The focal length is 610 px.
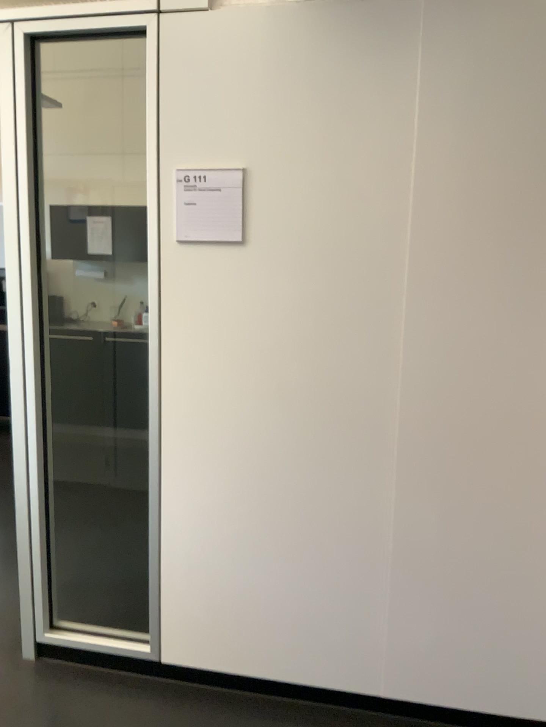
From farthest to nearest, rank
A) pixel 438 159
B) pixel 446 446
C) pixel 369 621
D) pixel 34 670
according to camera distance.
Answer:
pixel 34 670 → pixel 369 621 → pixel 446 446 → pixel 438 159

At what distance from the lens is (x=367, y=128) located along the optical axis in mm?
1715

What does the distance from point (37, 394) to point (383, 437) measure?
1166 mm

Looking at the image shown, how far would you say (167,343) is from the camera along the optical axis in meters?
1.92

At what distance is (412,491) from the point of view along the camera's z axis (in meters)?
1.84

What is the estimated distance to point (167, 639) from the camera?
2.08m

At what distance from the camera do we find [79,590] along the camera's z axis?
8.82ft

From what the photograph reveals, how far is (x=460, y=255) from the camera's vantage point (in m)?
1.72

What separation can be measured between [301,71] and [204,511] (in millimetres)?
1364

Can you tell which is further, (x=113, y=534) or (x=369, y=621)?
(x=113, y=534)

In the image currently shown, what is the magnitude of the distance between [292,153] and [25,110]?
87 cm

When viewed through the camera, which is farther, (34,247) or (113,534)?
(113,534)

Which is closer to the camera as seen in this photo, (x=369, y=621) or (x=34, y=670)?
(x=369, y=621)

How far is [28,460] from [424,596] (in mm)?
1371

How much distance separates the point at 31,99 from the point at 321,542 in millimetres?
1664

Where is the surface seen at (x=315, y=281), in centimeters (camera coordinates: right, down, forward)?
(12, -24, 181)

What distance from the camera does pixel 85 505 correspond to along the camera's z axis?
11.7ft

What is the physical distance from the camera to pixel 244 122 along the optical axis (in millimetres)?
1777

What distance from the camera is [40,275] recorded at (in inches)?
80.0

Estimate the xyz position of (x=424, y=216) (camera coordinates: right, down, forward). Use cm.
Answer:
(42, -41, 172)

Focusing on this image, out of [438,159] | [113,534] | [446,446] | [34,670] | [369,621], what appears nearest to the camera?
[438,159]

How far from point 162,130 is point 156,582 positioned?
1446mm

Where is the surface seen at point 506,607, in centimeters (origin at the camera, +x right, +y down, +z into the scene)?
(70, 74, 184)
